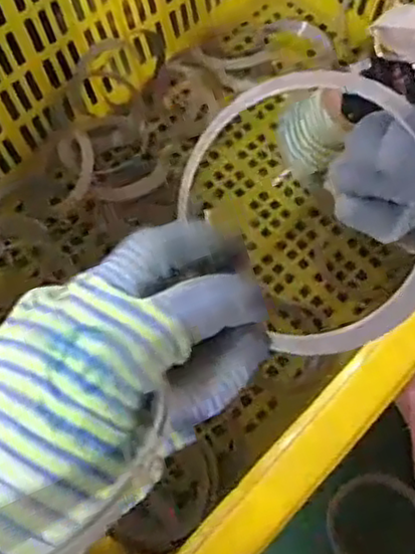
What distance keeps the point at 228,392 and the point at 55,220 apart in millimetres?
668

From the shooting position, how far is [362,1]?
983 mm

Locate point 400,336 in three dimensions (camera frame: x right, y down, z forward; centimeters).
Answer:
(11.8, 3.6, 41.0)

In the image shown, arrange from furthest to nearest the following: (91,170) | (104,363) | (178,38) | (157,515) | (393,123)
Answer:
(178,38) → (91,170) → (157,515) → (393,123) → (104,363)

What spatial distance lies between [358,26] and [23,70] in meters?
0.506

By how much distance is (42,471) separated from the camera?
0.230 metres

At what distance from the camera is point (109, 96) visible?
0.941 meters

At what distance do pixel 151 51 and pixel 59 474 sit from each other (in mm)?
826

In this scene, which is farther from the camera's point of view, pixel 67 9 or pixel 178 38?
pixel 178 38

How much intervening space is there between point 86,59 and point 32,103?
92 millimetres

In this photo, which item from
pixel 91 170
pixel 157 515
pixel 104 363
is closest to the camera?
pixel 104 363

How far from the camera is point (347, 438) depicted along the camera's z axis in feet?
1.332

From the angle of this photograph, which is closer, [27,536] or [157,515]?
[27,536]

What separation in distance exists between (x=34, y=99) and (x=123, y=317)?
69.5 centimetres

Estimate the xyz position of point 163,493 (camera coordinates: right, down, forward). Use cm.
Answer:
(-4.8, 24.0, 77.6)

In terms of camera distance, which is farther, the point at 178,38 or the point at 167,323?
the point at 178,38

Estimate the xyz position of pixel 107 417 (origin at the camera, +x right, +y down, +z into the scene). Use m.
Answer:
(-0.032, 0.046, 0.227)

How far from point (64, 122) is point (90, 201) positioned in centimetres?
12.4

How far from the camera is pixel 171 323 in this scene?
23.3 centimetres

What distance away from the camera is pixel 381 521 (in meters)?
0.759

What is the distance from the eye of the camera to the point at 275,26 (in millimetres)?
1026

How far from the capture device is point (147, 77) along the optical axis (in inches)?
38.19

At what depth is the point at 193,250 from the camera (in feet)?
0.862
